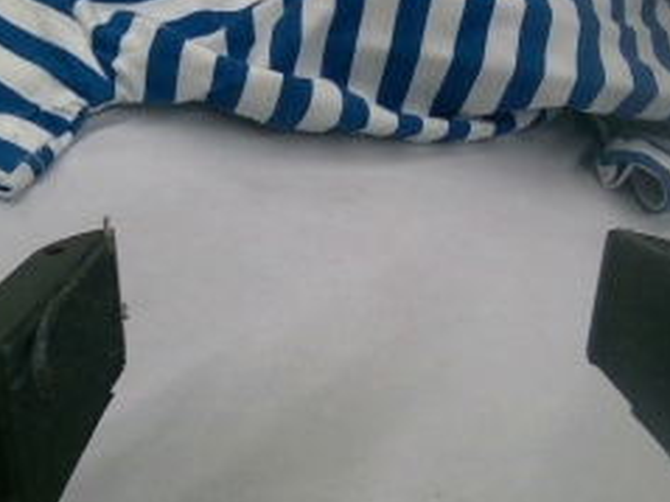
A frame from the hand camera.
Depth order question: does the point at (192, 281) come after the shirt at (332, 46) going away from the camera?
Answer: No.
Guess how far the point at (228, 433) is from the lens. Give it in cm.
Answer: 11.7 cm from the camera.
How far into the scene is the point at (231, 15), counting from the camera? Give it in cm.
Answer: Looks like 20.8 cm.
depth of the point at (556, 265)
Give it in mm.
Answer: It's 175 mm away.
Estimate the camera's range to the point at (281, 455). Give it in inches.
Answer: Somewhere near 4.6 in.
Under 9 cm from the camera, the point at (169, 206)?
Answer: No.
